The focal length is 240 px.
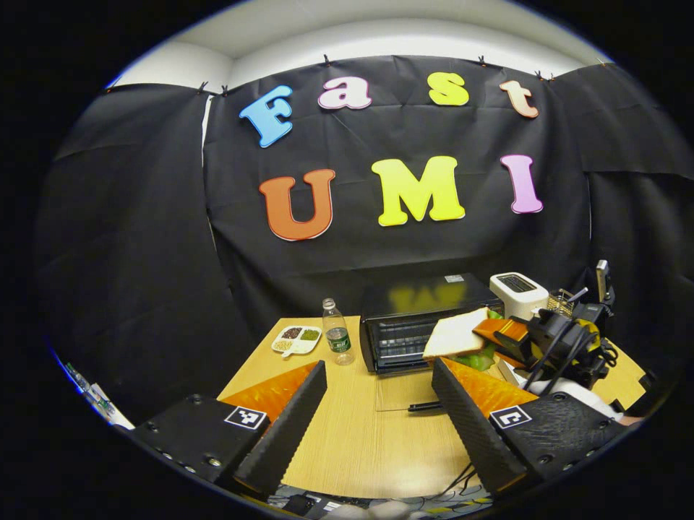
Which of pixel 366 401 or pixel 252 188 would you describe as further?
pixel 252 188

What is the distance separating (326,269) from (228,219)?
0.484 meters

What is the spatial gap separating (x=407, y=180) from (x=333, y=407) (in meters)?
0.876

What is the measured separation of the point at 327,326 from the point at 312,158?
2.330ft

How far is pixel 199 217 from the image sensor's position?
2.620 feet

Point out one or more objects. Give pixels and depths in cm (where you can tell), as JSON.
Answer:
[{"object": "black electric oven", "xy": [421, 318], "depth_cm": 45.1}, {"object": "water bottle", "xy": [336, 336]}, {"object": "sandwich", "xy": [457, 336]}, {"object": "white toaster", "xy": [519, 292], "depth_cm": 50.0}, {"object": "wooden table", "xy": [363, 440]}, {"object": "divided snack dish", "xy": [298, 339], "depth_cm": 70.5}]

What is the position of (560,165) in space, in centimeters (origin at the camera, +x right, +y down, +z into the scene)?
(94.9, -52.3, 62.3)

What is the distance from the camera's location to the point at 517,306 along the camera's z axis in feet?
1.527

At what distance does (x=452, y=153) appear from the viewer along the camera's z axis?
0.772 metres

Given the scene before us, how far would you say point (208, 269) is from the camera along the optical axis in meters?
0.832

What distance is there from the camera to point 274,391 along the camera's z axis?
99 millimetres

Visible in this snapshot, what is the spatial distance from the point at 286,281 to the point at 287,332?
0.264m

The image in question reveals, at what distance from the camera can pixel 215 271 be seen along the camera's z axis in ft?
2.825

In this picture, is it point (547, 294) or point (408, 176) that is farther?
point (408, 176)

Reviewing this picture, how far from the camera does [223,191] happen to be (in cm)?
84.8

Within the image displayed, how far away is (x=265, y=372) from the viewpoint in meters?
0.566

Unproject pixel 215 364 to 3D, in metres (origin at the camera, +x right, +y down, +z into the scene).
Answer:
(-0.583, 0.485, 0.768)

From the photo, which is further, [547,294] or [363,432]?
[547,294]
